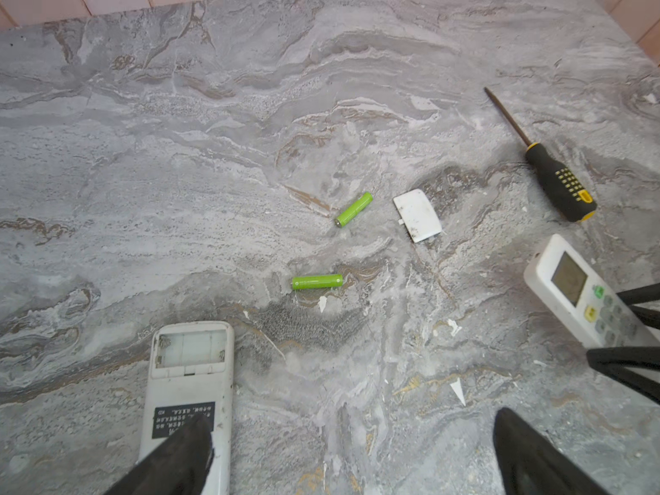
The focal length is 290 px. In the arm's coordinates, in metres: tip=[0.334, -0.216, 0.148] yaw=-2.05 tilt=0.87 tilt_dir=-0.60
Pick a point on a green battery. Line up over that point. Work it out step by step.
Green battery: pixel (317, 281)
Where the gripper would land: (322, 407)
Gap right in the image ≈ -0.009 m
Gap up in the image ≈ 0.090 m
Image right, in the arm's axes = (cos(yaw), sin(yaw)) = (cos(-2.05), sin(-2.05)) = (-0.461, -0.887)
Image up, in the arm's axes = (-sin(yaw), cos(yaw)) = (0.887, -0.461)
Move = gap right · image right + gap up · image up = -0.009 · (-0.461, -0.887) + 0.090 · (0.887, -0.461) = (0.084, -0.034) m
Goal = tip + move = (0.334, -0.216) + (0.084, -0.034) = (0.418, -0.250) m
Distance to move = √(0.084² + (-0.034)²) = 0.091 m
Lined up already (within 0.02 m)? 0.091 ≥ 0.02, so no
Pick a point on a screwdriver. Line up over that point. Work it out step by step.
Screwdriver: pixel (558, 181)
Where the gripper would land: (322, 407)
Gap right in the image ≈ 0.241 m
Gap up in the image ≈ 0.201 m
Image right, in the arm's axes = (cos(yaw), sin(yaw)) = (cos(-2.05), sin(-2.05)) = (-0.461, -0.887)
Image up, in the arm's axes = (-sin(yaw), cos(yaw)) = (0.887, -0.461)
Move = gap right · image right + gap up · image up = 0.241 · (-0.461, -0.887) + 0.201 · (0.887, -0.461) = (0.067, -0.306) m
Goal = tip + move = (0.334, -0.216) + (0.067, -0.306) = (0.401, -0.522) m
Distance to move = √(0.067² + (-0.306)²) = 0.313 m
Lined up already (within 0.02 m)? 0.313 ≥ 0.02, so no
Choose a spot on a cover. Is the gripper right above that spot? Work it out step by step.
Cover: pixel (418, 215)
Where the gripper would land: (322, 407)
Gap right in the image ≈ 0.088 m
Gap up in the image ≈ 0.158 m
Image right, in the arm's axes = (cos(yaw), sin(yaw)) = (cos(-2.05), sin(-2.05)) = (-0.461, -0.887)
Image up, in the arm's axes = (-sin(yaw), cos(yaw)) = (0.887, -0.461)
Move = gap right · image right + gap up · image up = 0.088 · (-0.461, -0.887) + 0.158 · (0.887, -0.461) = (0.100, -0.151) m
Goal = tip + move = (0.334, -0.216) + (0.100, -0.151) = (0.434, -0.367) m
Distance to move = √(0.100² + (-0.151)²) = 0.181 m
Lined up (within 0.02 m)? 0.181 ≥ 0.02, so no
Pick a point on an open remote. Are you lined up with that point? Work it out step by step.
Open remote: pixel (189, 384)
Where the gripper would land: (322, 407)
Gap right in the image ≈ -0.092 m
Gap up in the image ≈ 0.015 m
Image right, in the arm's axes = (cos(yaw), sin(yaw)) = (cos(-2.05), sin(-2.05)) = (-0.461, -0.887)
Image up, in the arm's axes = (-sin(yaw), cos(yaw)) = (0.887, -0.461)
Move = gap right · image right + gap up · image up = -0.092 · (-0.461, -0.887) + 0.015 · (0.887, -0.461) = (0.056, 0.075) m
Goal = tip + move = (0.334, -0.216) + (0.056, 0.075) = (0.390, -0.141) m
Distance to move = √(0.056² + 0.075²) = 0.094 m
Lined up (within 0.02 m)? 0.094 ≥ 0.02, so no
